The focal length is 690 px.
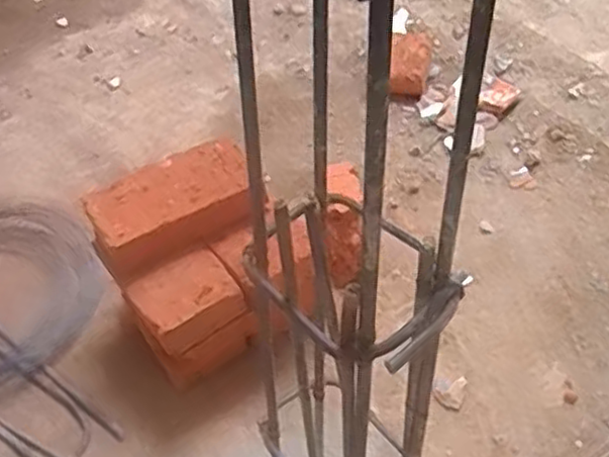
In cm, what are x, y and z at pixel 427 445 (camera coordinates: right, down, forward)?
(13.9, 24.4, 77.8)

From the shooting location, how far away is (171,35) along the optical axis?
138.4 centimetres

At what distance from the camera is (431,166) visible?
1067mm

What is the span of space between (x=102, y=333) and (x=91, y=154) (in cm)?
38.7

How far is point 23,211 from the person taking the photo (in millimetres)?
1052

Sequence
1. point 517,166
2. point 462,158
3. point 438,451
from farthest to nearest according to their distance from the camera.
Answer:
1. point 517,166
2. point 438,451
3. point 462,158

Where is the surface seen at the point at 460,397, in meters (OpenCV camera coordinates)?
(0.183, 0.199, 0.812)

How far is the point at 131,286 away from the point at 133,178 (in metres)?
0.129

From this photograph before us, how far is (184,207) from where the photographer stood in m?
0.797

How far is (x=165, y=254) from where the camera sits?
0.810 metres

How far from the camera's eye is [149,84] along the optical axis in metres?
1.283

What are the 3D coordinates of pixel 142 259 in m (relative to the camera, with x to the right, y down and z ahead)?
(-0.184, 0.035, 0.797)

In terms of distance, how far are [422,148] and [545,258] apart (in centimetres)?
28.1

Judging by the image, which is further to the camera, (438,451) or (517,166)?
(517,166)

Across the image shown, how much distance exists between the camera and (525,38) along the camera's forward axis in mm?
1207

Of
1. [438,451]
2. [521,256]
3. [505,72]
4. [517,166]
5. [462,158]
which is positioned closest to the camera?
[462,158]

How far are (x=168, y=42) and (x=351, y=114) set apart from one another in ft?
1.432

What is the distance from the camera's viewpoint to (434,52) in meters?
1.220

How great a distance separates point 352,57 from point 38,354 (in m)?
0.735

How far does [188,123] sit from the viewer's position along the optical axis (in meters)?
1.217

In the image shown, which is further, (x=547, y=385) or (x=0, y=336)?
(x=0, y=336)

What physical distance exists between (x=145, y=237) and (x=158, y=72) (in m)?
0.617

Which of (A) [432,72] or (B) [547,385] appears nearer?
(B) [547,385]
